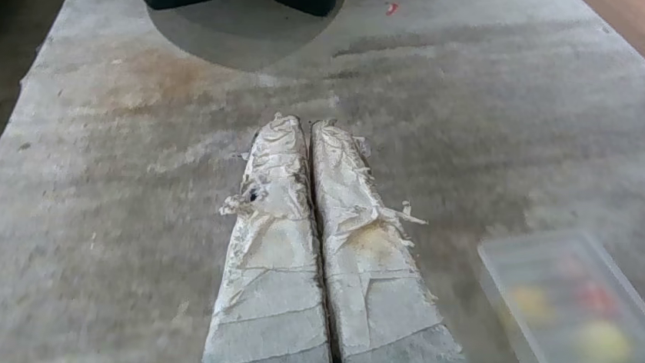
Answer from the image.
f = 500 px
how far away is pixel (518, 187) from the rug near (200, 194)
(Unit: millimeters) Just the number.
596
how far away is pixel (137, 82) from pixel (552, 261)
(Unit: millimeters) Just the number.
960
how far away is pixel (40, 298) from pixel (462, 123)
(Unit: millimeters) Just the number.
877
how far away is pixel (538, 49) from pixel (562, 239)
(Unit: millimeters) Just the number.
635
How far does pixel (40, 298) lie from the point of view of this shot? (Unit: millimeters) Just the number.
778
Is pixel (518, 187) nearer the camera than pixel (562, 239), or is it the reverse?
pixel (562, 239)
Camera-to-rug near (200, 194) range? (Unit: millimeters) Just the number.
936
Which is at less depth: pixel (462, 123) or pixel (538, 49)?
pixel (462, 123)
